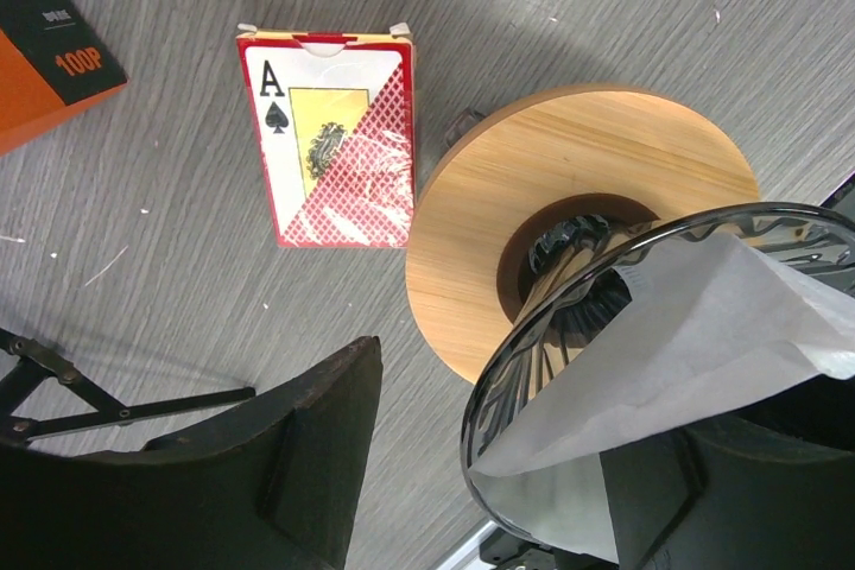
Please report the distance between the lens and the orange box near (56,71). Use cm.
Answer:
17.7cm
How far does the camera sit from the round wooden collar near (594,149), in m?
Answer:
0.148m
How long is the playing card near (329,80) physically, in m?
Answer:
0.090m
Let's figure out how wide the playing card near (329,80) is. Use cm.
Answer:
6.3cm
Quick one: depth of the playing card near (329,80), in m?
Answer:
0.201m
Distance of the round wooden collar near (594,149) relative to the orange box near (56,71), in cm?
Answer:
18.7cm
